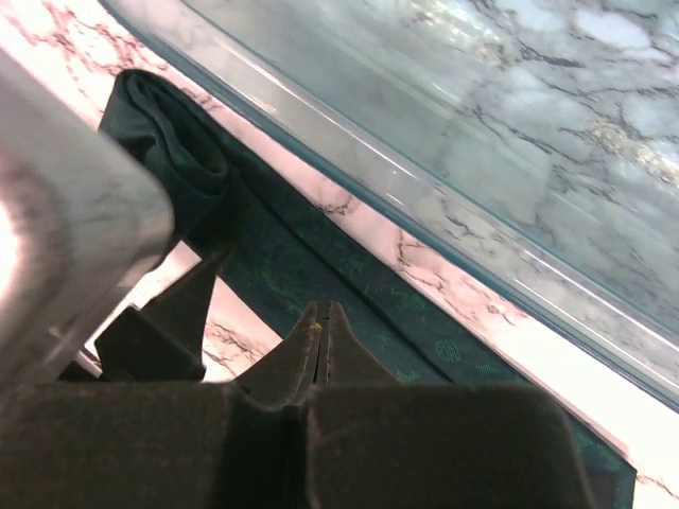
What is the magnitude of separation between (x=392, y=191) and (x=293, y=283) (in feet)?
0.218

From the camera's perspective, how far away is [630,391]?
0.562 ft

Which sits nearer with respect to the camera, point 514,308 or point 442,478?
point 442,478

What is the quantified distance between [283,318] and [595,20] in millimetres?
177

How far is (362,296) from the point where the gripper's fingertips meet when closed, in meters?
0.049

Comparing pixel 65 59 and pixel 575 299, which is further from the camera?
pixel 65 59

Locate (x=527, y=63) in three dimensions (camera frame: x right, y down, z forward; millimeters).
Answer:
(66, -69, 147)

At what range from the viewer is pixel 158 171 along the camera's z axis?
7.26 inches

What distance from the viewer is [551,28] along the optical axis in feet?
0.463

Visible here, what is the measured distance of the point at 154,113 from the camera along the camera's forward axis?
18.4cm

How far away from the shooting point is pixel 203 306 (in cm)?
15.0

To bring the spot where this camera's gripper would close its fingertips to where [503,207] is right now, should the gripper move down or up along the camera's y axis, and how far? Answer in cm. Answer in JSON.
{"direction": "up", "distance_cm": 3.9}

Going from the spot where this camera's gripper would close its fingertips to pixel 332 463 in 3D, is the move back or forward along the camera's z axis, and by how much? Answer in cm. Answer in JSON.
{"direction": "back", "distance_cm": 11.8}

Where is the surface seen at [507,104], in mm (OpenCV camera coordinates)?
(61, -56, 153)

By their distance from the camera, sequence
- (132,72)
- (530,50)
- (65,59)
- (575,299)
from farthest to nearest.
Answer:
(65,59), (132,72), (575,299), (530,50)

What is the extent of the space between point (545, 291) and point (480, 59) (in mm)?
94

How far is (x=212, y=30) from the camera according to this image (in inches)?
7.25

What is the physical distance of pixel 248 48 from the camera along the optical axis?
0.181m

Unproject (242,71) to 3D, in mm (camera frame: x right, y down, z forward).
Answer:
(-45, -83, 186)

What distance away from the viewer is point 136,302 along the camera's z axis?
0.847 feet

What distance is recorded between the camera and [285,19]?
0.172 m

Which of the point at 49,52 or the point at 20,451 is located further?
the point at 49,52

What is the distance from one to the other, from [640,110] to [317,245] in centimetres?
13.4

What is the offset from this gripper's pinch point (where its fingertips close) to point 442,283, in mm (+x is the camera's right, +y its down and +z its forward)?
(51, -8, 36)

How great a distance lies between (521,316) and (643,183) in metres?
0.067

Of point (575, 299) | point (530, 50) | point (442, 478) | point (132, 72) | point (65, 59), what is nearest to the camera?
point (442, 478)

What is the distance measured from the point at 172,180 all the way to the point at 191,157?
0.046ft
